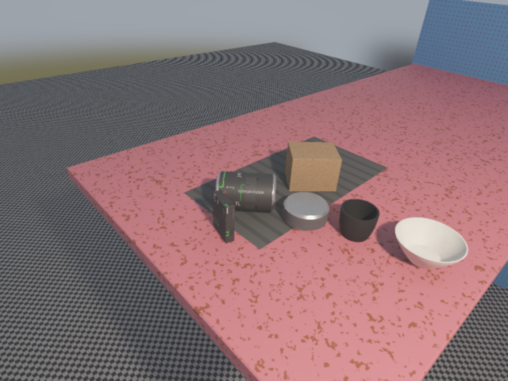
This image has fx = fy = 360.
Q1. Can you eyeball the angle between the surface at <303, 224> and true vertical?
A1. 0°.

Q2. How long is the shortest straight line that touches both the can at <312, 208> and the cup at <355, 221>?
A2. 0.8 in.

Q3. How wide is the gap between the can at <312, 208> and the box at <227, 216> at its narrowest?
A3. 4.2 in.

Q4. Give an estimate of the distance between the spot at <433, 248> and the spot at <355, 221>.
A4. 5.8 in.

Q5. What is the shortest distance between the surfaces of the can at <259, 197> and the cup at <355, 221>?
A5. 4.7 in.

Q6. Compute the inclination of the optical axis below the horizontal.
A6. 34°.

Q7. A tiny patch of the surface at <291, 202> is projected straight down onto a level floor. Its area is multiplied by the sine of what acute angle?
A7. 89°.

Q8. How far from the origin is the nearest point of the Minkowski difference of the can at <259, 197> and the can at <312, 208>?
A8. 0.7 in.

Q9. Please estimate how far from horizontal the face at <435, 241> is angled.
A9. 52°.

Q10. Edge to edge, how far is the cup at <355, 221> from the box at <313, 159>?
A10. 4.0 in.

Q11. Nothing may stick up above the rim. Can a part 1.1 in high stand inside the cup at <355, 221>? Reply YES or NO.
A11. YES.

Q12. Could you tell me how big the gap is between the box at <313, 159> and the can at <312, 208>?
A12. 1.9 in.

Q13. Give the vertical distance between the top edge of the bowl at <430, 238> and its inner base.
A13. 1.5 in.

